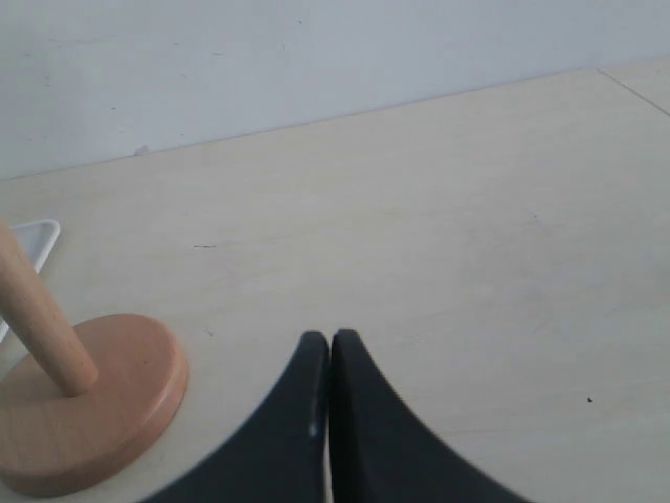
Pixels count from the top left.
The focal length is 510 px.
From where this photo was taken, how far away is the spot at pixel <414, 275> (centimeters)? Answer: It's 39.2 cm away.
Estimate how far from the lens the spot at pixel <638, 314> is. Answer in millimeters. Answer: That's 326 mm.
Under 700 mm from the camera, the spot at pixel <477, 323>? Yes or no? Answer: Yes
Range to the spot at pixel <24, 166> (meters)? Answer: Roughly 0.677 m from the viewpoint.
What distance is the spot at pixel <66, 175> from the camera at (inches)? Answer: Approximately 26.2 in.
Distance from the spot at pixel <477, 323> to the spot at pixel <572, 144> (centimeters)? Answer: That's roughly 26.1 cm.
